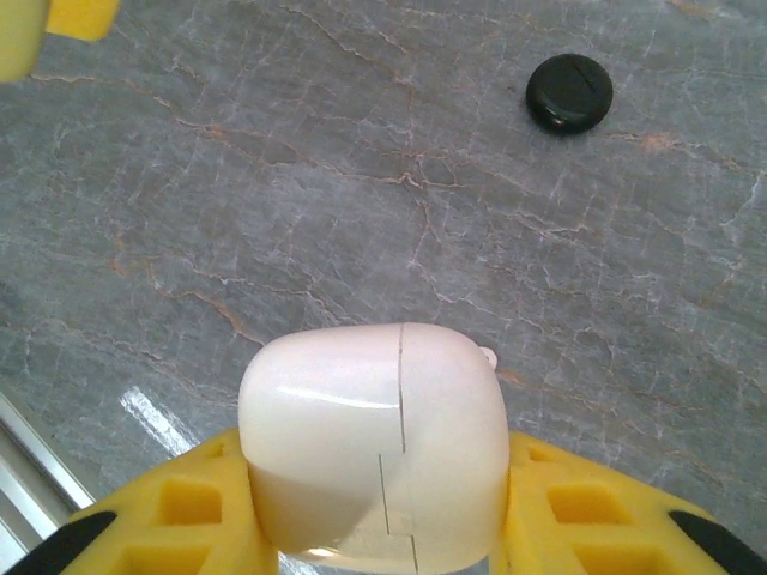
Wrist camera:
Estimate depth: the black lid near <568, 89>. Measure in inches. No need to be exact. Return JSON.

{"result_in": 11}

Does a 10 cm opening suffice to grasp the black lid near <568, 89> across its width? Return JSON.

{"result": true}

